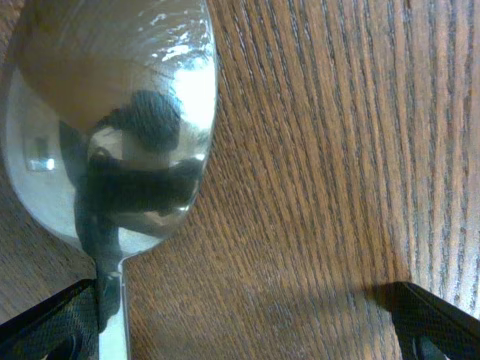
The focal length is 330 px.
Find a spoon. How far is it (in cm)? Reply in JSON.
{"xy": [111, 94], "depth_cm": 6.7}
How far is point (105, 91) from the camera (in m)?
0.067
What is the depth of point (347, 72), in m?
0.068
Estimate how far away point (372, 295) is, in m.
0.095
